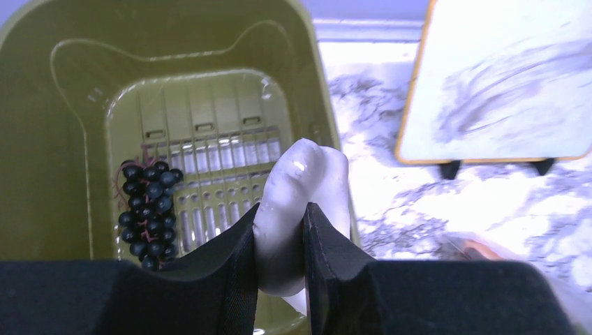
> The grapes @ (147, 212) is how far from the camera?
0.34 m
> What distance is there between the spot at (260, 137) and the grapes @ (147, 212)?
0.16 m
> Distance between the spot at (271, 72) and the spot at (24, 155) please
0.28 m
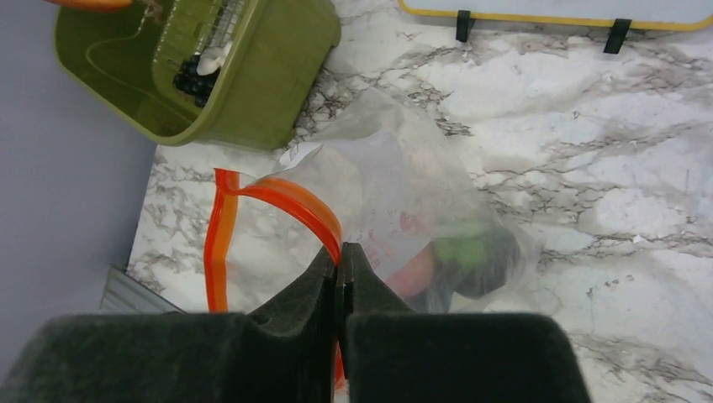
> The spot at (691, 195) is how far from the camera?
0.32 m
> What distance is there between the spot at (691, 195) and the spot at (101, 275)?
0.89 m
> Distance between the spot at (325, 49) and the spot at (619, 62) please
0.33 m
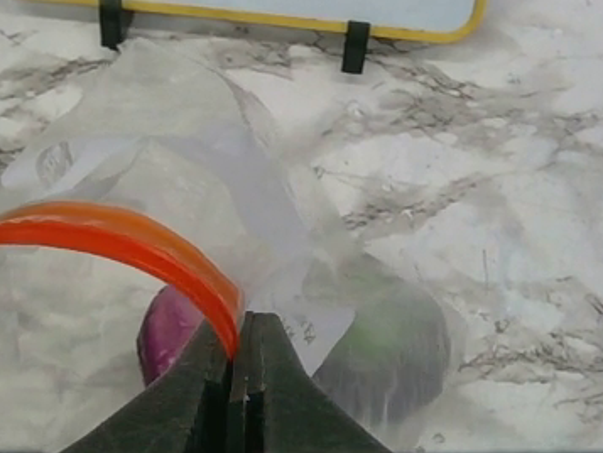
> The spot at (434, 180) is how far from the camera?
0.43 m
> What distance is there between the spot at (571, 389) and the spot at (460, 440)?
0.07 m
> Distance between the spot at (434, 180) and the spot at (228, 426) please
0.35 m
